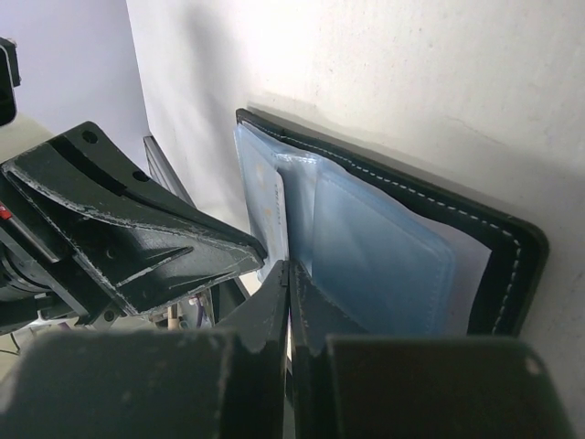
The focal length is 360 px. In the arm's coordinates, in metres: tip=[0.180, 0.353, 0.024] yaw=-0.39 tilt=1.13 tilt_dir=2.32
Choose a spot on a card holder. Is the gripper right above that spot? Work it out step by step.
Card holder: at (516, 244)
Where the gripper would land: (323, 256)
Offset right in the image: about 0.076 m
Offset up in the image: about 0.047 m
Image right, in the arm's axes = (cos(yaw), sin(yaw)) = (cos(-0.39), sin(-0.39)) = (0.925, -0.380)
Image up, in the arm's axes = (-sin(yaw), cos(yaw)) = (0.380, 0.925)
Move = offset right * image right + offset up * image up = 0.076 * (0.925, -0.380) + 0.047 * (0.380, 0.925) = (0.088, 0.015) m
Target = tip + move = (0.180, 0.353) + (0.088, 0.015) = (0.268, 0.368) m
Distance to move = sqrt(0.088^2 + 0.015^2) = 0.089 m
Lined up (within 0.02 m)? 0.089 >= 0.02, so no
